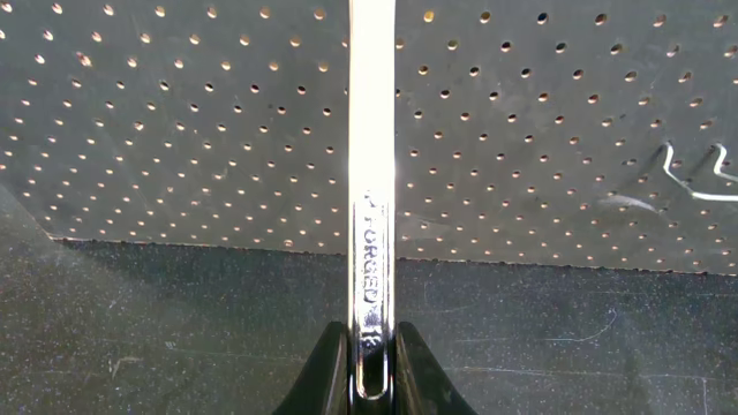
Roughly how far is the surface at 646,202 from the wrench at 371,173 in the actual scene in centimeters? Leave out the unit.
24.4
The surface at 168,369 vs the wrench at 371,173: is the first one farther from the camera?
Yes.
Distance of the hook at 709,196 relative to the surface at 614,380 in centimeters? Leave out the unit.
13.2
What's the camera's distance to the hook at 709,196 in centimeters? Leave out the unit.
23.0
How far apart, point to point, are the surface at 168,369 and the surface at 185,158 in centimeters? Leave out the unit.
14.4
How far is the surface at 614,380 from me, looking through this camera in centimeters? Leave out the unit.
24.6
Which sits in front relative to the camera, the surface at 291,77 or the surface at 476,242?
surface at 291,77
